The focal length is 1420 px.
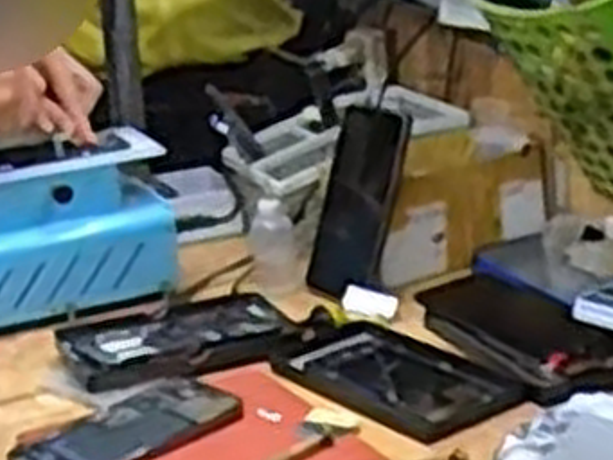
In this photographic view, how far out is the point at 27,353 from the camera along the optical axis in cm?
110.3

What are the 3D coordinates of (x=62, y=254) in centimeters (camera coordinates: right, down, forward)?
(-19.9, 2.0, 114.9)

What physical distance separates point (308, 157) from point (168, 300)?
0.673 feet

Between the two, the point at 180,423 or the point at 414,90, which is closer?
the point at 180,423

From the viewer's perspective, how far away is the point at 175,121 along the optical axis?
1451 millimetres

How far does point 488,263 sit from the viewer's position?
47.49 inches

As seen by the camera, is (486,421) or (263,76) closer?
(486,421)

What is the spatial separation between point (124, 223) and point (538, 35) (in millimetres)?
644

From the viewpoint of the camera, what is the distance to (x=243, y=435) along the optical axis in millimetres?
945

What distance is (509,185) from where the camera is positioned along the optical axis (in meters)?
1.224

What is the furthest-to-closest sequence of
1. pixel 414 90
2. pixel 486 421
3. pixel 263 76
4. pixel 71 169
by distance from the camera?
pixel 263 76 > pixel 414 90 > pixel 71 169 > pixel 486 421

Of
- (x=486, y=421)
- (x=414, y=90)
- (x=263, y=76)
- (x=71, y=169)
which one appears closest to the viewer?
(x=486, y=421)

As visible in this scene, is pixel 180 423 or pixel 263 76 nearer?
pixel 180 423

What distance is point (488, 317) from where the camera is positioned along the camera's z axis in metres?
1.344

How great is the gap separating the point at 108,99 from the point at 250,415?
17.62 inches

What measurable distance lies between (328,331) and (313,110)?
28.4cm

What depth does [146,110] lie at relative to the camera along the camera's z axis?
4.577 ft

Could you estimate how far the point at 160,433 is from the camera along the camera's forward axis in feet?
3.131

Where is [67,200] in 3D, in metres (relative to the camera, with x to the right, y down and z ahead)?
(-0.195, -0.024, 1.152)

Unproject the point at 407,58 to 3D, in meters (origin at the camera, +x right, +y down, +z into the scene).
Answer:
(0.093, -0.161, 1.348)

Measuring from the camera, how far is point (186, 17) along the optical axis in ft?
4.961

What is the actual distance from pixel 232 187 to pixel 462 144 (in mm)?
214

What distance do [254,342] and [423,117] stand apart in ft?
1.066
